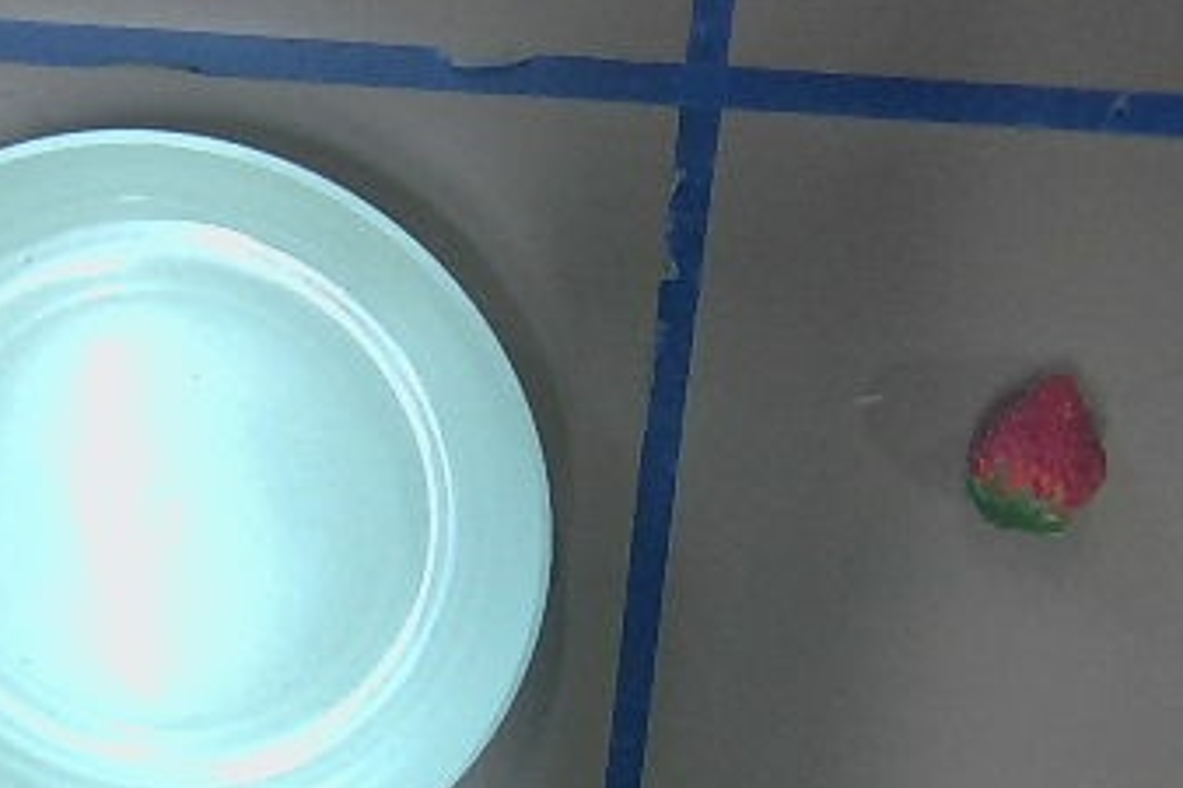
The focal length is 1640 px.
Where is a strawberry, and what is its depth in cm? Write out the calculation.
Position in the image: (1041, 460)
Endpoints: (984, 515), (1088, 411)
Apparent size = √((1088 − 984)² + (515 − 411)²) = 147 px
Physical size ≈ 3.5 cm
Depth = focal length × physical size ÷ apparent size = 1640 × 3.5 ÷ 147 = 39.0 cm
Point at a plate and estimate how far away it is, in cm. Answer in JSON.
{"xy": [152, 520], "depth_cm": 41.7}
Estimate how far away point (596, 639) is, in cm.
43.5
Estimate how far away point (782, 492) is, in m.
0.421
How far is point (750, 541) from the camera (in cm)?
42.6
